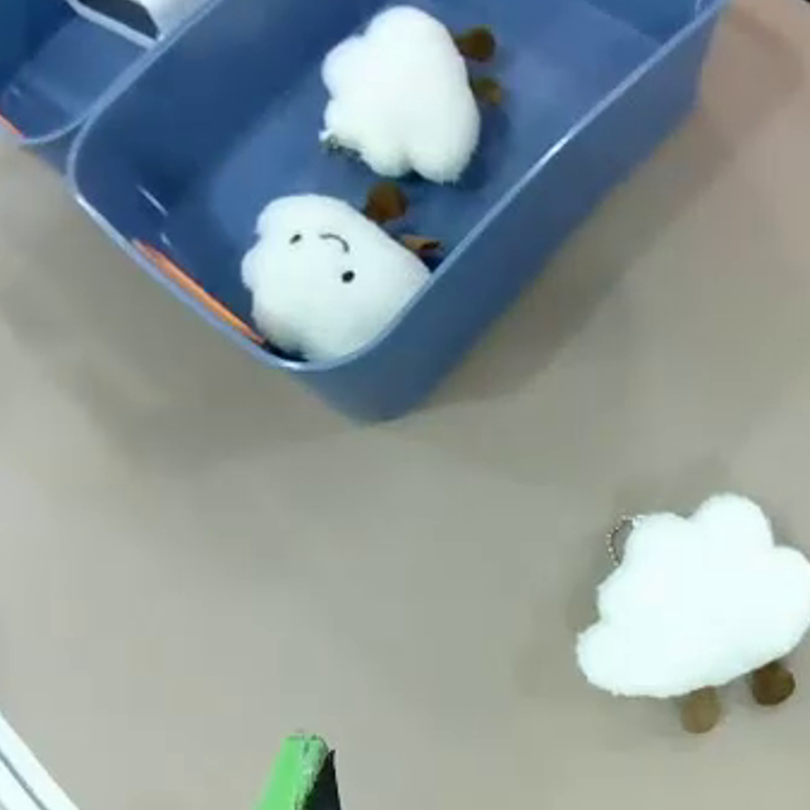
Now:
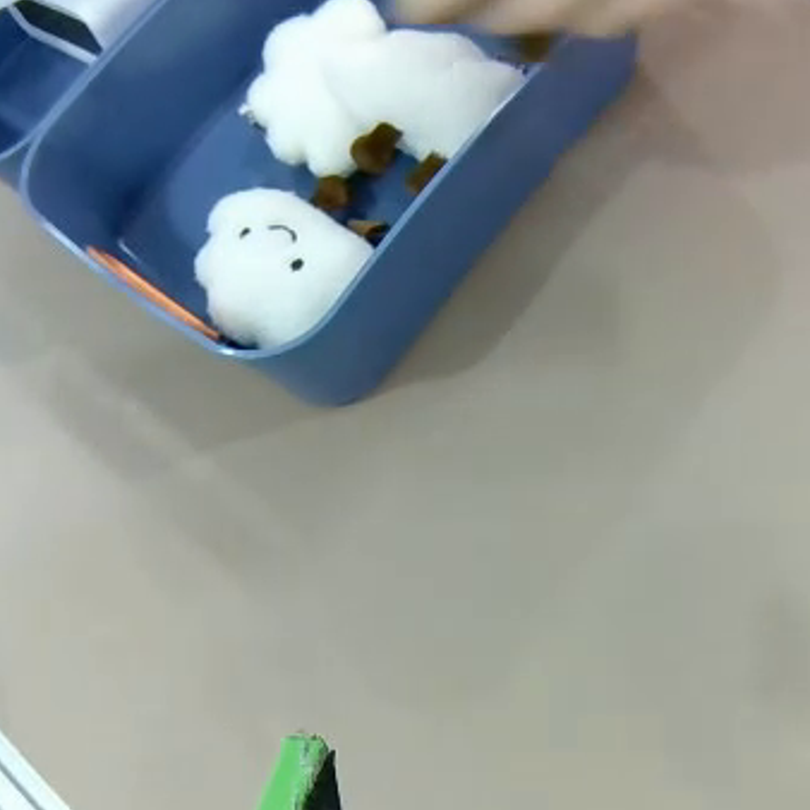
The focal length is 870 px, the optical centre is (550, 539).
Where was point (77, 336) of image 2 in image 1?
[112, 326]
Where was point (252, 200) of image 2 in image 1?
[304, 205]
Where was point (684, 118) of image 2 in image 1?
[740, 157]
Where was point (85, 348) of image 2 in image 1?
[119, 339]
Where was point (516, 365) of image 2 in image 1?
[559, 393]
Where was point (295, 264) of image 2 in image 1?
[347, 276]
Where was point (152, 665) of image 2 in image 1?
[169, 666]
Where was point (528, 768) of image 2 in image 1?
[545, 796]
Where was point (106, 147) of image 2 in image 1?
[157, 137]
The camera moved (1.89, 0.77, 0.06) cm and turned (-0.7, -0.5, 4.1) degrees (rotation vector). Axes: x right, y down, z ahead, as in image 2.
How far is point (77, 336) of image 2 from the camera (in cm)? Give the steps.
Same point in image 1: (112, 326)
Lens distortion: too large to triangulate
Estimated depth ≈ 41.8 cm
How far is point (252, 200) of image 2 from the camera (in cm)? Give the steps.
Same point in image 1: (304, 205)
Lens distortion: too large to triangulate
Estimated depth ≈ 36.1 cm
